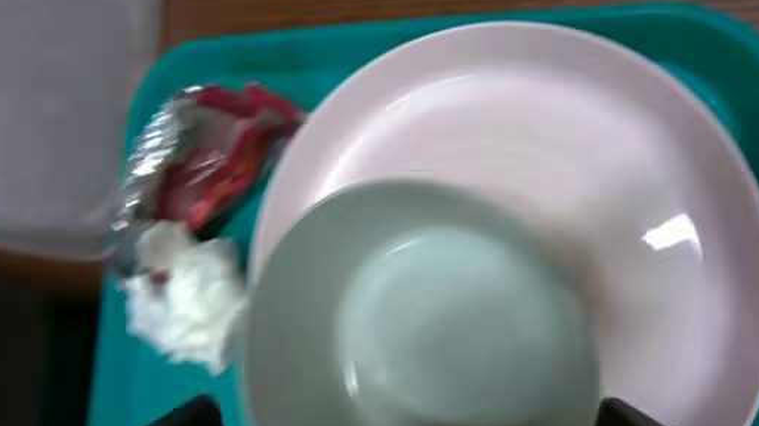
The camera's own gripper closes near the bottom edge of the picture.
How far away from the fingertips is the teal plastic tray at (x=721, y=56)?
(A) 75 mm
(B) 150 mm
(B)
